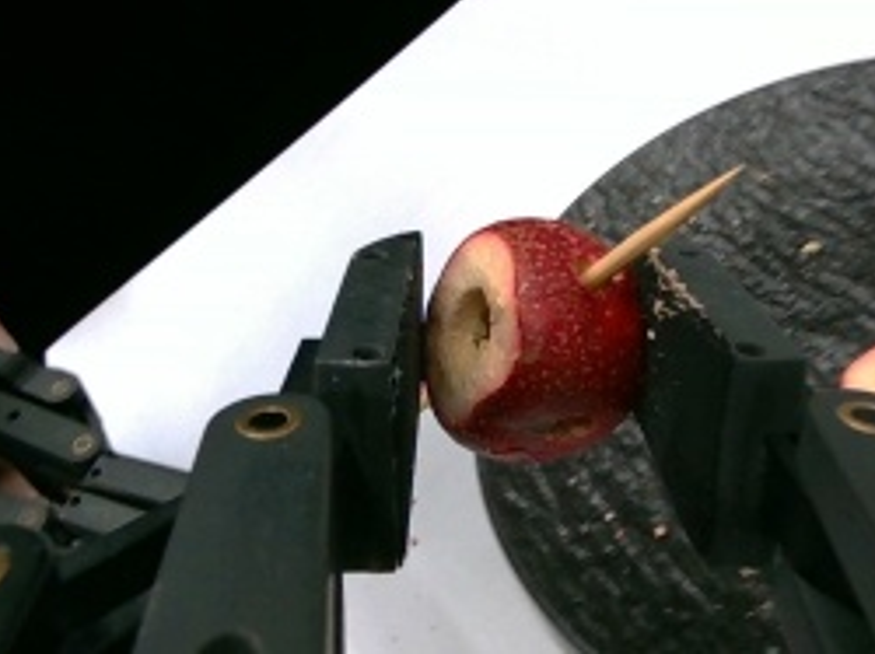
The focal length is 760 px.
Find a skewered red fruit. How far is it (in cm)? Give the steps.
Pixel: (537, 337)
Edge pixels: (535, 218), (535, 459)
Apparent size = 459 - 218 = 241 px
Actual size: about 2.9 cm
Distance = focal length * actual size / apparent size = 760 * 2.9 / 241 = 9.1 cm
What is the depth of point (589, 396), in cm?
8.6
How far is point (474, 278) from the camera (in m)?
0.090
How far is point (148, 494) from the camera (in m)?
0.199
